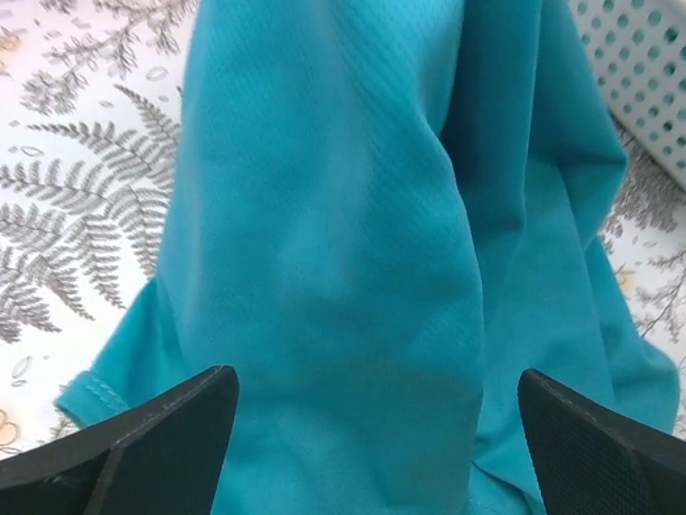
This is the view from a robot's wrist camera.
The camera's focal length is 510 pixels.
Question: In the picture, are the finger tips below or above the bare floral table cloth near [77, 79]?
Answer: In the picture, the finger tips are below the bare floral table cloth near [77, 79].

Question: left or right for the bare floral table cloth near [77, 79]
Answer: From what I can see, left.

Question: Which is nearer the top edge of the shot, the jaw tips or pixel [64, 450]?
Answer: The jaw tips are closer to the top edge than pixel [64, 450].

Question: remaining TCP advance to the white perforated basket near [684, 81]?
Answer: Close to 7 in.

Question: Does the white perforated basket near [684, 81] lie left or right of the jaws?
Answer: Right, that's it.

